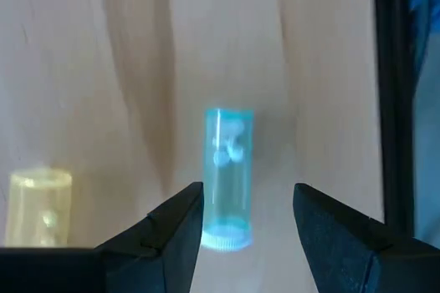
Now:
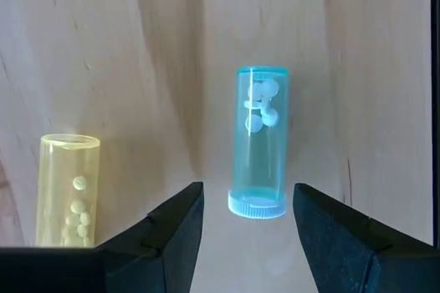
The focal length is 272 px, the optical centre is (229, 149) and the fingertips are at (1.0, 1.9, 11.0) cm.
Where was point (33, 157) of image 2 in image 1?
[2, 193]
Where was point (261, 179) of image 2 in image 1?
[230, 210]
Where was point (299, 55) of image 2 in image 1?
[262, 96]
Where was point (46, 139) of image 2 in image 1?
[16, 177]
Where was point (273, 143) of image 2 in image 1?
[240, 177]
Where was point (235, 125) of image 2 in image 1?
[204, 161]
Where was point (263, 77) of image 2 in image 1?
[231, 117]
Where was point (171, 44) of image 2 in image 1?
[143, 85]
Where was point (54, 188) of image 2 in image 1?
[24, 222]
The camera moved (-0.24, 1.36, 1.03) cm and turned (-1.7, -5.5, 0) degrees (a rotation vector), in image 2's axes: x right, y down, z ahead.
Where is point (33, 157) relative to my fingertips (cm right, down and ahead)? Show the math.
Match in image 1: (2, 193)
Lens distortion: small
Corrected for the turn = (2, 193) rotated by (1.7, 5.5, 0) degrees = (44, 182)
Disparity in y = 182 − 157 = 25 px
Pixels from centre = 182 − 149 = 33 px
Depth = (focal length × move down − pixels from centre × move ahead) / disparity = (272 × 1.36 − 33 × 1.03) / 25 = (369.92 − 33.99) / 25 = 335.93 / 25 = 13.4 cm
Right of the camera = (x − centre x) × depth / focal length = (33 − 229) × 13.4 / 272 = -9.7 cm
Down from the camera = (y − centre y) × depth / focal length = (157 − 149) × 13.4 / 272 = 0.4 cm
From the fingertips = (right, down, depth) − fingertips = (-9.7, 0.4, 13.4) − (1.0, 1.9, 11.0) = (-10.7, -1.5, 2.4) cm
If I closed now, would that point be between the fingertips? no
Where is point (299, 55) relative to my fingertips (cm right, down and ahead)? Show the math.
Match in image 1: (262, 96)
Lens distortion: small
Corrected for the turn = (262, 96) rotated by (1.7, 5.5, 0) degrees = (289, 87)
Disparity in y = 87 − 55 = 32 px
Pixels from centre = 87 − 149 = -62 px
Depth = (focal length × move down − pixels from centre × move ahead) / disparity = (272 × 1.36 − (-62) × 1.03) / 32 = (369.92 − (-63.86)) / 32 = 433.78 / 32 = 13.6 cm
Right of the camera = (x − centre x) × depth / focal length = (299 − 229) × 13.6 / 272 = 3.5 cm
Down from the camera = (y − centre y) × depth / focal length = (55 − 149) × 13.6 / 272 = -4.7 cm
From the fingertips = (right, down, depth) − fingertips = (3.5, -4.7, 13.6) − (1.0, 1.9, 11.0) = (2.5, -6.6, 2.6) cm
If I closed now, would that point be between the fingertips? no
